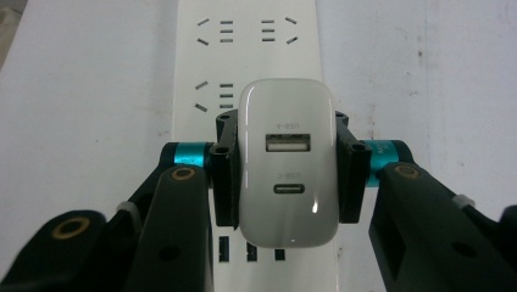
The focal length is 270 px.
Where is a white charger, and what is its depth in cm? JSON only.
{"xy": [288, 207], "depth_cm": 9.3}
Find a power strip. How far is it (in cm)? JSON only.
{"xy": [246, 40], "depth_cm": 15.8}
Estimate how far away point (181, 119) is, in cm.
14.7
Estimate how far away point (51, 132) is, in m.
0.175
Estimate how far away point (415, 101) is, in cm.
18.3
